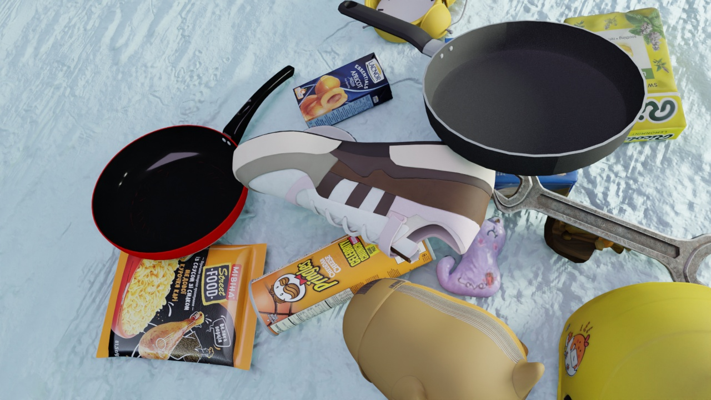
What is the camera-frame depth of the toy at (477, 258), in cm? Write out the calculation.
Edge pixels: (486, 219), (486, 297)
True size across the view ≈ 9.3 cm
Size in pixels = 297 − 219 = 78 px
Focal length ≈ 510 px
Distance from the camera = focal length × true size ÷ size in pixels = 510 × 9.3 ÷ 78 = 60.8 cm
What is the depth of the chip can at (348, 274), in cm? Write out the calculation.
Edge pixels: (261, 320), (425, 241)
True size across the view ≈ 22.2 cm
Size in pixels = √((425 − 261)² + (320 − 241)²) = 182 px
Distance from the camera = focal length × true size ÷ size in pixels = 510 × 22.2 ÷ 182 = 62.2 cm
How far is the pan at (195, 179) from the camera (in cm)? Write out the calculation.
Edge pixels: (104, 236), (293, 67)
True size across the view ≈ 36.1 cm
Size in pixels = √((293 − 104)² + (236 − 67)²) = 254 px
Distance from the camera = focal length × true size ÷ size in pixels = 510 × 36.1 ÷ 254 = 72.5 cm
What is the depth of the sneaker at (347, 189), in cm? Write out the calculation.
Edge pixels: (245, 141), (468, 249)
True size across the view ≈ 27.1 cm
Size in pixels = √((468 − 245)² + (249 − 141)²) = 248 px
Distance from the camera = focal length × true size ÷ size in pixels = 510 × 27.1 ÷ 248 = 55.7 cm
